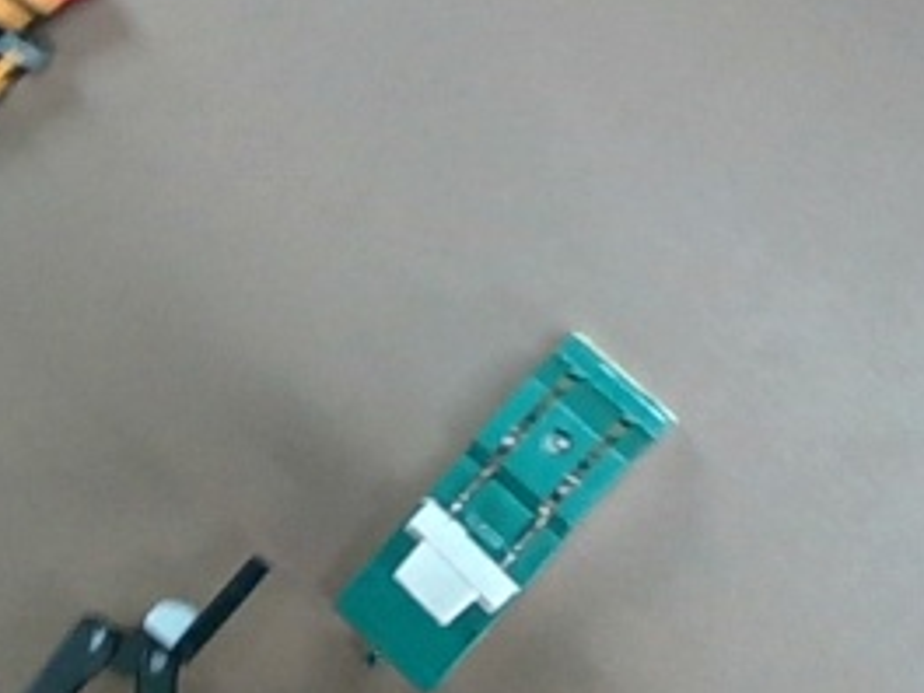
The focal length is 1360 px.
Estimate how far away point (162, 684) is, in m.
0.39
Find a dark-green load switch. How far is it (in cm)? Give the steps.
Pixel: (575, 428)
Endpoints: (375, 655), (626, 372)
Apparent span = √((626 - 375)² + (655 - 372)²) = 378 px
Actual span ≈ 12.1 cm
Depth = focal length × actual span / apparent span = 1360 × 12.1 / 378 = 43.5 cm
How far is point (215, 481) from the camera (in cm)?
47.8
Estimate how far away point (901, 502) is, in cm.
43.9
